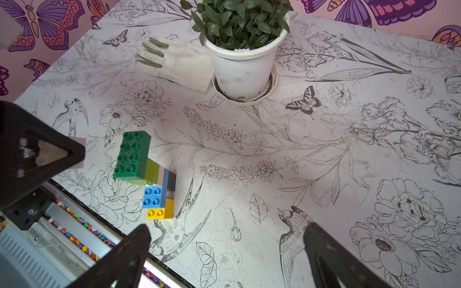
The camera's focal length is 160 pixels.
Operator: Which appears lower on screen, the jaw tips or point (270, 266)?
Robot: point (270, 266)
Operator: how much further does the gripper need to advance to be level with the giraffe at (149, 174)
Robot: 13.4 cm
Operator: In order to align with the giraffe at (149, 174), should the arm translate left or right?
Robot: left
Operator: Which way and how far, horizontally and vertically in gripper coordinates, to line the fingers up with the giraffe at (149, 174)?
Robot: 11.7 cm to the left and 6.4 cm down
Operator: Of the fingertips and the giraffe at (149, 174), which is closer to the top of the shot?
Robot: the giraffe at (149, 174)
